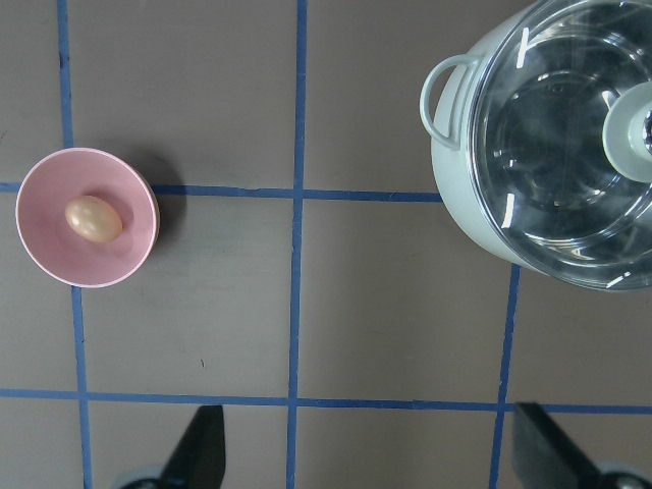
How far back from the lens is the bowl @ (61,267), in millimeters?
Approximately 465 millimeters.
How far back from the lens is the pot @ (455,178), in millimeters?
Approximately 408 millimeters.
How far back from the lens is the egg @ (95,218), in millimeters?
Approximately 479 millimeters.
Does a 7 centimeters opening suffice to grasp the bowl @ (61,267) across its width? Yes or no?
No.
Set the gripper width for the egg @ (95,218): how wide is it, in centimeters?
Approximately 6 centimeters.
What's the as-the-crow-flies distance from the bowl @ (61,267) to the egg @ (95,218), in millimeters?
Approximately 58 millimeters.
